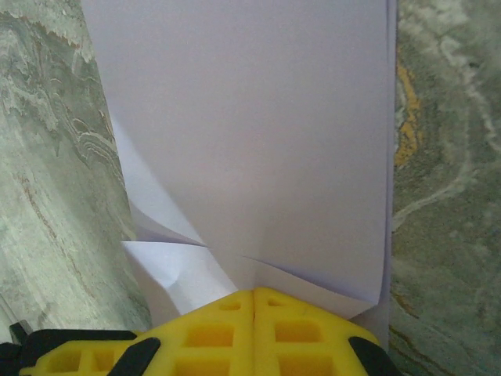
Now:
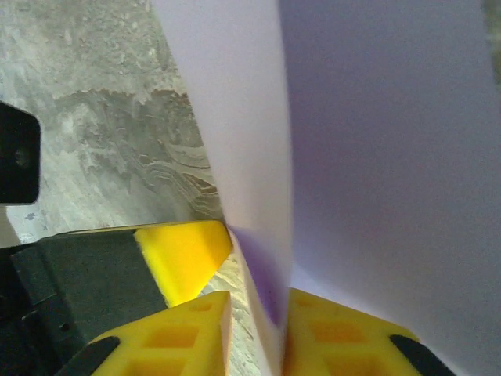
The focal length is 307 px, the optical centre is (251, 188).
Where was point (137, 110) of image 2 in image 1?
[78, 66]
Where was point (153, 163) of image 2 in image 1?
[90, 134]
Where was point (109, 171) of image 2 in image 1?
[36, 122]
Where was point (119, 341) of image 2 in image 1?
on the gripper
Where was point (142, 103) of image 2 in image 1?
[86, 60]
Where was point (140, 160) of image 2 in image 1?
[74, 125]
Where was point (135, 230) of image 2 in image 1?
moved
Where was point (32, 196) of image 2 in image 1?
moved
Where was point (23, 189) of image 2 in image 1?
moved
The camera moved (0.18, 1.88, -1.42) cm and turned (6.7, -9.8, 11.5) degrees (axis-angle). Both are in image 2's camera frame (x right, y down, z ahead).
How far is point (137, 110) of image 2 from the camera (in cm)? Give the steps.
Match in image 1: (78, 66)
Lens distortion: small
Without the rotation = (78, 66) rotated by (-6.7, 9.8, -11.5) degrees = (131, 141)
Disparity in y = 141 - 110 = 31 px
Pixels from centre = 141 - 188 = -47 px
Depth = (focal length * move down - pixels from centre * move ahead) / disparity = (307 * 1.88 - (-47) * (-1.42)) / 31 = (577.16 - 66.74) / 31 = 510.42 / 31 = 16.5 cm
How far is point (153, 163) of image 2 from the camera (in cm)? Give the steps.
Match in image 1: (90, 134)
Lens distortion: small
Without the rotation = (90, 134) rotated by (-6.7, 9.8, -11.5) degrees = (149, 198)
Disparity in y = 198 - 163 = 35 px
Pixels from centre = 198 - 188 = 10 px
Depth = (focal length * move down - pixels from centre * move ahead) / disparity = (307 * 1.88 - 10 * (-1.42)) / 35 = (577.16 - (-14.2)) / 35 = 591.36 / 35 = 16.9 cm
